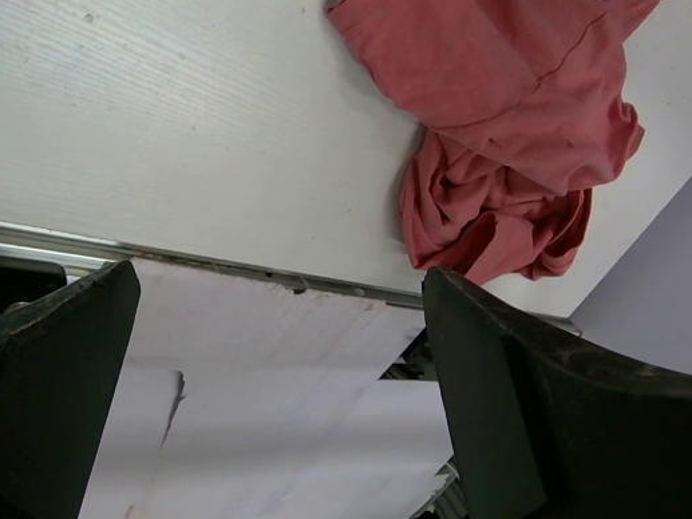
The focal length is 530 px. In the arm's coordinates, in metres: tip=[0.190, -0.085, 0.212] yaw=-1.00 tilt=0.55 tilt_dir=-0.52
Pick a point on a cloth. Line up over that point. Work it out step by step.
Cloth: at (486, 24)
Going straight down, the gripper lands at: (118, 59)
Error right in the picture ≈ 0.222 m
Error up in the picture ≈ 0.001 m
Picture right, in the arm's axes = (cos(yaw), sin(yaw)) = (cos(-1.00), sin(-1.00)) = (0.540, -0.841)
Picture up, in the arm's axes = (-sin(yaw), cos(yaw)) = (0.841, 0.540)
Move = error right × picture right + error up × picture up = 0.222 × (0.540, -0.841) + 0.001 × (0.841, 0.540) = (0.121, -0.186) m
Goal = tip + move = (0.190, -0.085) + (0.121, -0.186) = (0.311, -0.271) m
Length of the move = √(0.121² + (-0.186)²) = 0.222 m
Lined up already (within 0.02 m)? 0.222 ≥ 0.02, so no
